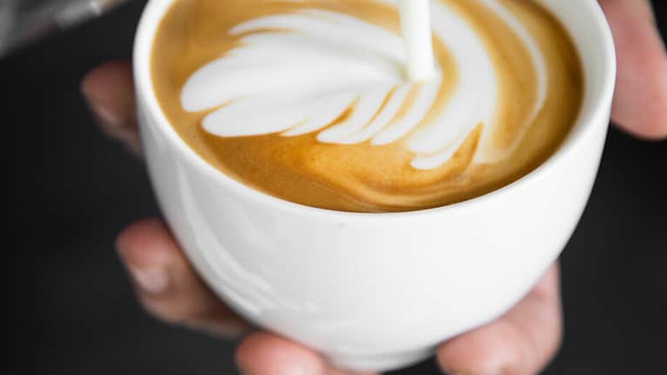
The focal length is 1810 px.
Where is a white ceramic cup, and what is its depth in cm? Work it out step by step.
Location: (383, 254)
Edge pixels: (231, 305), (596, 5)
Apparent size = √((596 - 231)² + (305 - 5)²) = 472 px
Actual size ≈ 9.1 cm
Depth = focal length × actual size / apparent size = 1810 × 9.1 / 472 = 34.9 cm
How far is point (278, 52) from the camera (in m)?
0.378
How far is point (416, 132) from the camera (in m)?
0.361
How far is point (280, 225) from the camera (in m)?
0.330
